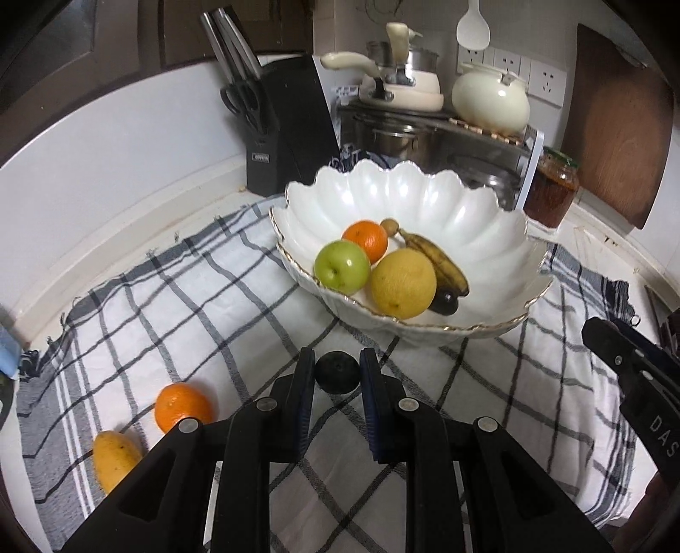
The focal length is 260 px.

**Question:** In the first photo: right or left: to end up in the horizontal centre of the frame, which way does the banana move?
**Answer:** left

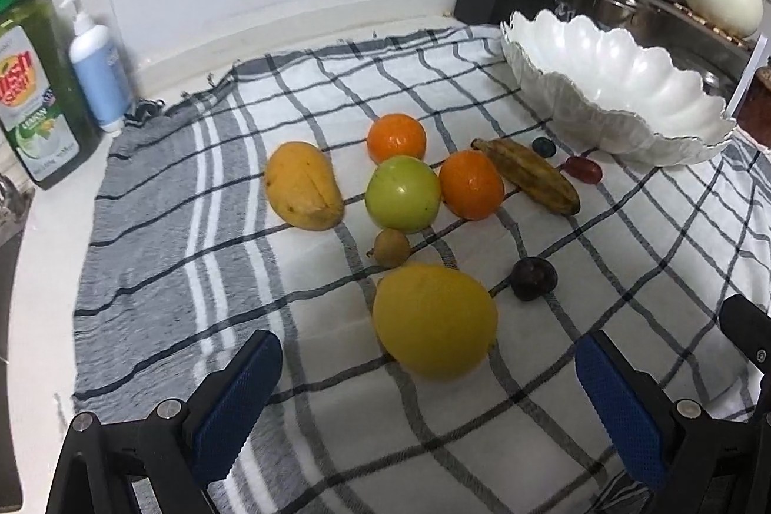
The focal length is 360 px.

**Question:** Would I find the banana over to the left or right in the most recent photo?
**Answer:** right

